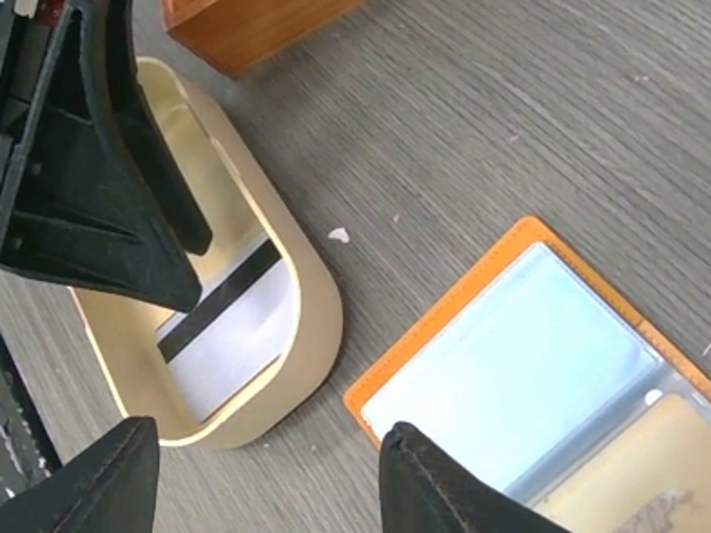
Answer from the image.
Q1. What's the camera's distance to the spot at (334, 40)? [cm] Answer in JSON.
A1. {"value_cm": 37.4}

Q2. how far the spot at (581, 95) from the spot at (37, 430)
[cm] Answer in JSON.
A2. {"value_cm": 31.7}

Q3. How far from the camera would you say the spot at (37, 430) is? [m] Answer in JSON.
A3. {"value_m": 0.411}

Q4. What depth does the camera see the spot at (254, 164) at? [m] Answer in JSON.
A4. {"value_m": 0.357}

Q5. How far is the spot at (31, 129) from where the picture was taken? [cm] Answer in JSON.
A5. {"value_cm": 25.0}

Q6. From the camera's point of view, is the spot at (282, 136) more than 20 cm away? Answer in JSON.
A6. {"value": true}

